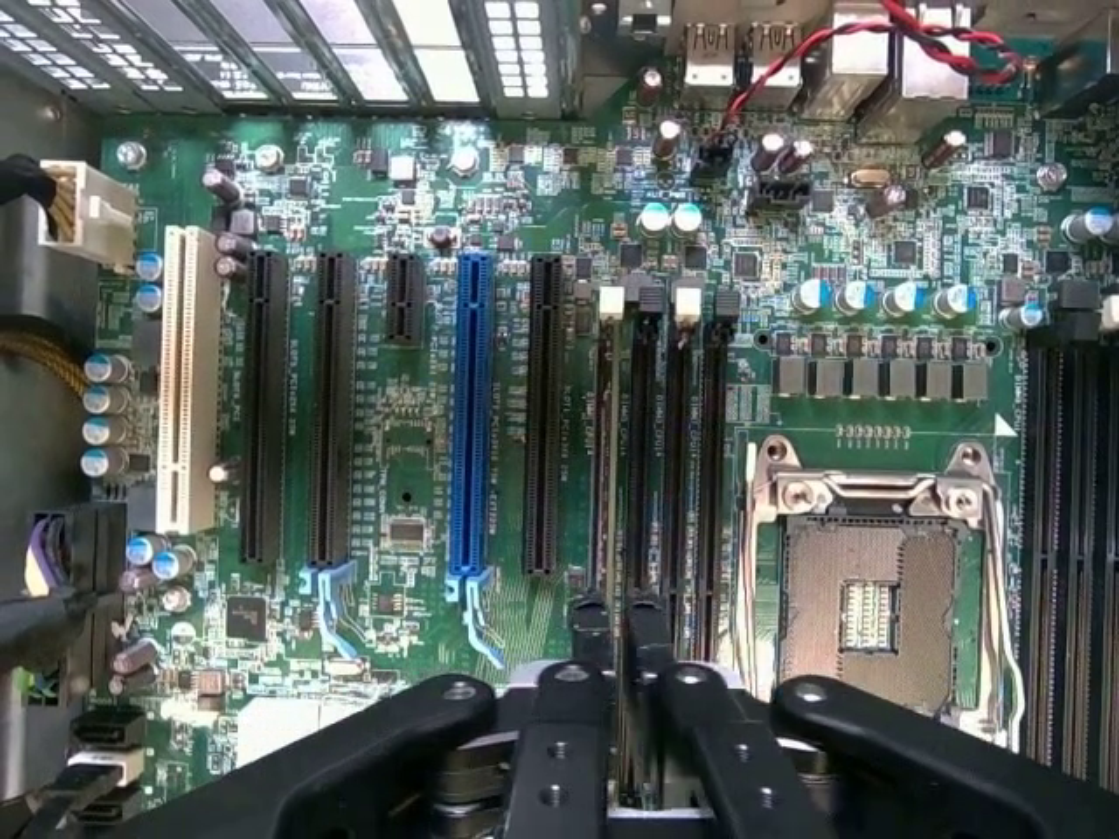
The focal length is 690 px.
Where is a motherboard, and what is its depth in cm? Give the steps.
Position in the image: (467, 376)
Edges: (84, 464), (1025, 412)
Apparent size = √((1025 - 84)² + (464 - 412)²) = 942 px
Actual size ≈ 27.2 cm
Distance from the camera = focal length × actual size / apparent size = 690 × 27.2 / 942 = 19.9 cm
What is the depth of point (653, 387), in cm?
19.8
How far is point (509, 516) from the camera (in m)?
0.203
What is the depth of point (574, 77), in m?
0.183
